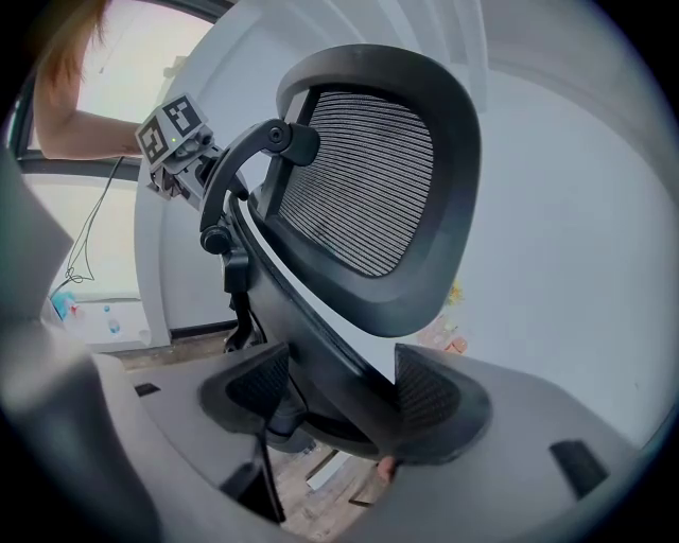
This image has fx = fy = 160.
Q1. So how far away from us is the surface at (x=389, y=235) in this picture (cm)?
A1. 10.0 centimeters, roughly.

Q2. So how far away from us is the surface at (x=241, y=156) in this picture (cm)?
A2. 9.8 centimeters, roughly.

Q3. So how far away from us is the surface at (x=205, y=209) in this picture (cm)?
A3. 10.1 centimeters, roughly.

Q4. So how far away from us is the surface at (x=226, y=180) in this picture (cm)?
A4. 10.1 centimeters, roughly.

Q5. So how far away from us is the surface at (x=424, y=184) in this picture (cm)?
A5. 8.7 centimeters, roughly.

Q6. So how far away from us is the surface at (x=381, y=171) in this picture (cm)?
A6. 9.7 centimeters, roughly.

